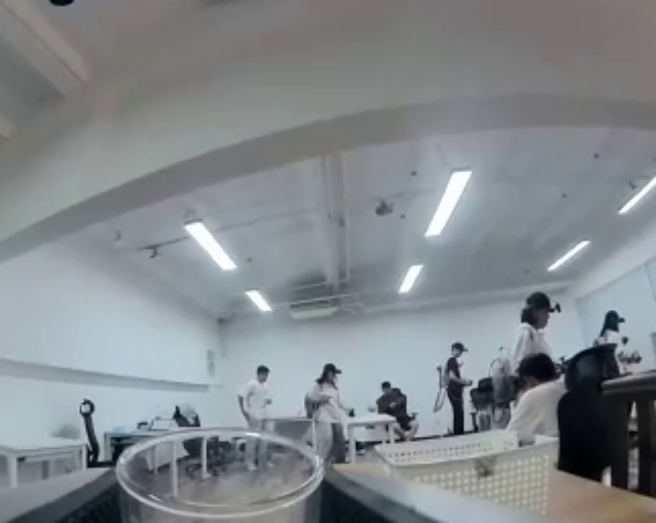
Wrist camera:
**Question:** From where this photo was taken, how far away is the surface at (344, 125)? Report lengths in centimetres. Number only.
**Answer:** 132.6

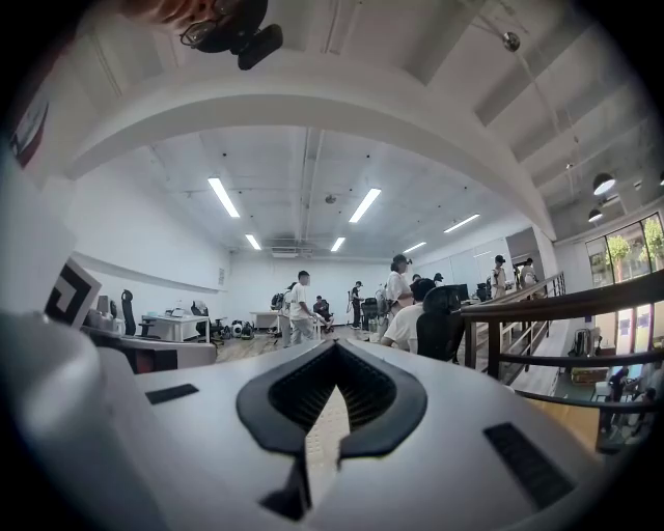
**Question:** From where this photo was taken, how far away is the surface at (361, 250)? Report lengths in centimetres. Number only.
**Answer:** 631.0

